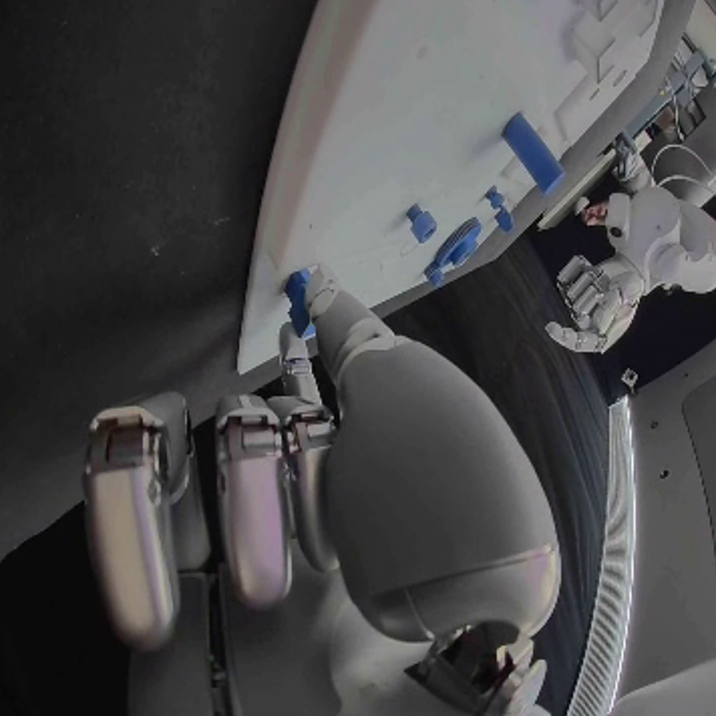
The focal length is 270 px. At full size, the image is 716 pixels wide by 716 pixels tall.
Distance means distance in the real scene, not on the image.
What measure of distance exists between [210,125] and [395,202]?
85mm

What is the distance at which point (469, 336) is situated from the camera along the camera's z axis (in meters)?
1.030

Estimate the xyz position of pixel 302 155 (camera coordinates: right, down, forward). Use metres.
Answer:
(-0.017, -0.051, 0.076)

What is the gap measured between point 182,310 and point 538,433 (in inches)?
52.99

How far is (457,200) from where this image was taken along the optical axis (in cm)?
17.6

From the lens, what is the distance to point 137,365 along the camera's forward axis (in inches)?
4.48

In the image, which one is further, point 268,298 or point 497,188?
point 497,188

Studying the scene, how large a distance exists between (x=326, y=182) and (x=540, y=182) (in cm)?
11.4

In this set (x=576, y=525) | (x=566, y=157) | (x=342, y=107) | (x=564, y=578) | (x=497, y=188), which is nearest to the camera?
(x=342, y=107)

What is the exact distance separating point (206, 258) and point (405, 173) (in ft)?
0.295

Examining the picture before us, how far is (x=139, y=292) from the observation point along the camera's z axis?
0.285 ft

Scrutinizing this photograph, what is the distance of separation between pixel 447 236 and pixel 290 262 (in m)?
0.205

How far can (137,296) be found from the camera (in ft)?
0.285

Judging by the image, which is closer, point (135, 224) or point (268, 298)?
point (135, 224)

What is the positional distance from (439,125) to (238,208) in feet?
0.276

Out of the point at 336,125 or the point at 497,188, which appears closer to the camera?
the point at 336,125

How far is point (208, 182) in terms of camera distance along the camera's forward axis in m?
0.077

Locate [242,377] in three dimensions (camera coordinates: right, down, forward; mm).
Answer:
(-99, 13, 219)

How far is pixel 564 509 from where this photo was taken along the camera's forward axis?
0.977 meters

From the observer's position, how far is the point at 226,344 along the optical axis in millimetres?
165

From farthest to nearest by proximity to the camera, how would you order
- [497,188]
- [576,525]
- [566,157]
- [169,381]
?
[576,525] > [566,157] > [497,188] > [169,381]

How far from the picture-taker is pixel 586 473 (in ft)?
4.041

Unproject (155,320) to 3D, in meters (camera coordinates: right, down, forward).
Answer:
(-0.094, -0.015, 0.104)
